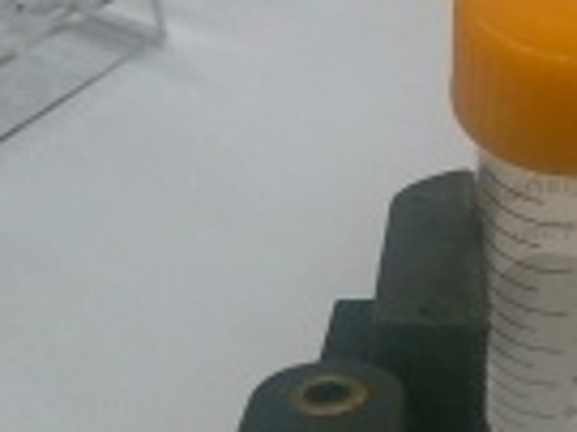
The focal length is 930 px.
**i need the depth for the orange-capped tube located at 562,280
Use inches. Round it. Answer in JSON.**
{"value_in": 3}

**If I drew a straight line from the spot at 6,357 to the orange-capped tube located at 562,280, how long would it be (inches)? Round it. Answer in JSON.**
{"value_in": 9}

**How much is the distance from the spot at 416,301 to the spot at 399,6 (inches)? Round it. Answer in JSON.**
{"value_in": 14}

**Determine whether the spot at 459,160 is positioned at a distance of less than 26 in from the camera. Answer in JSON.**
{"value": true}

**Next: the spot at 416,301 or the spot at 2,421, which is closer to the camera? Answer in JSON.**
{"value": "spot at 416,301"}

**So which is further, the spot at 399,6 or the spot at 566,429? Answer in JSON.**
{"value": "spot at 399,6"}

